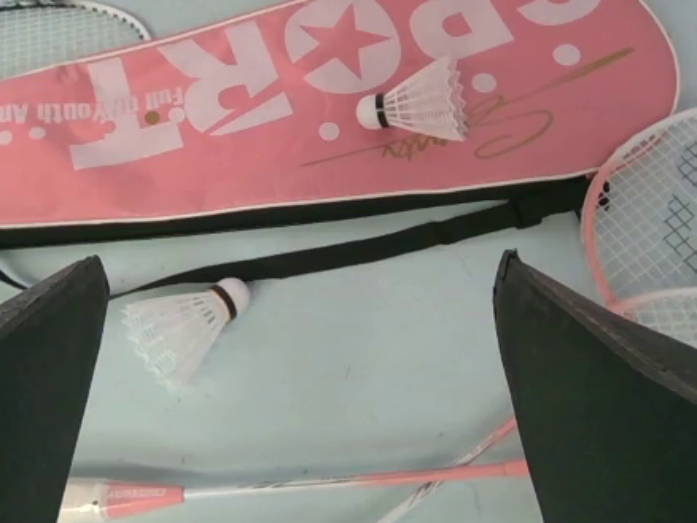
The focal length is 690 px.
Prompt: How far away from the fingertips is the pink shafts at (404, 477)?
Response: 29.8 cm.

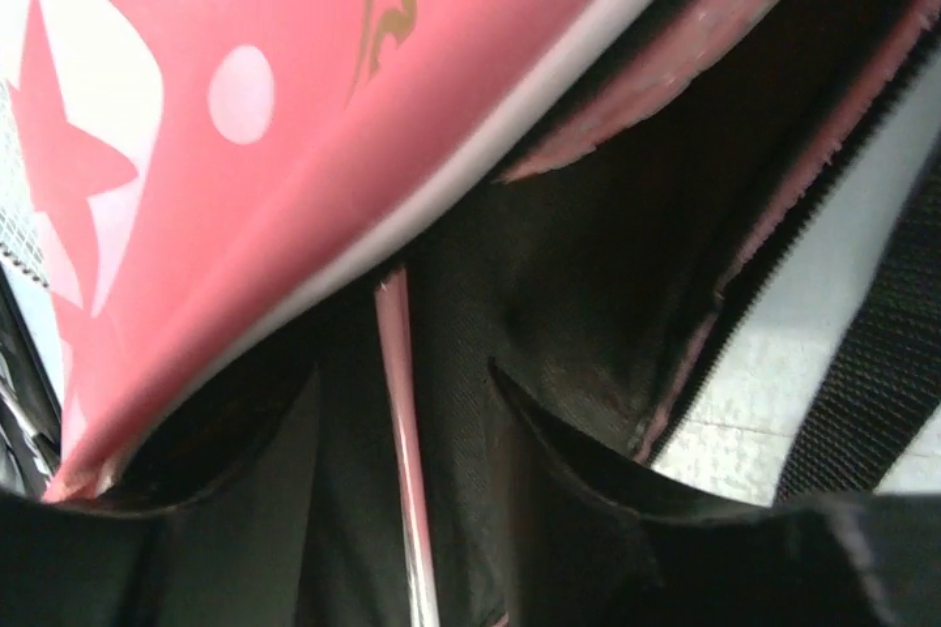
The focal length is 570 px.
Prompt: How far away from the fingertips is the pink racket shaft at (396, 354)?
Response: 4.3 cm.

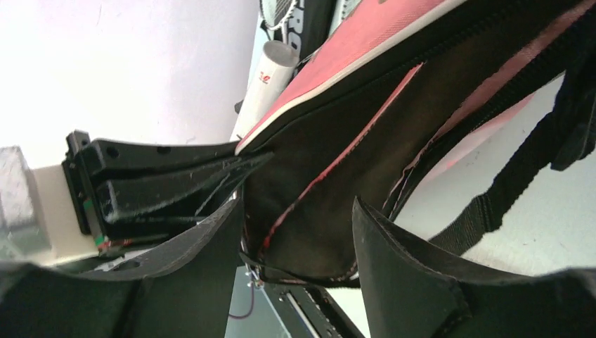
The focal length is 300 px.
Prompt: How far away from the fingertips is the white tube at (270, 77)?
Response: 42.0 cm.

